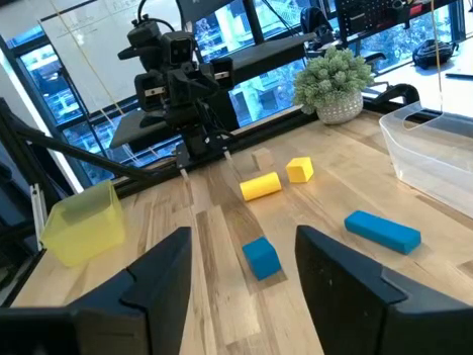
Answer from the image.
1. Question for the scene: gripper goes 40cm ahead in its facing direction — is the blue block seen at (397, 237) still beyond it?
No
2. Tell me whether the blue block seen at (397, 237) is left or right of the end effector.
right
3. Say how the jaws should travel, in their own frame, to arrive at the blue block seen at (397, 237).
16.7cm right, 10.8cm down and 18.7cm forward
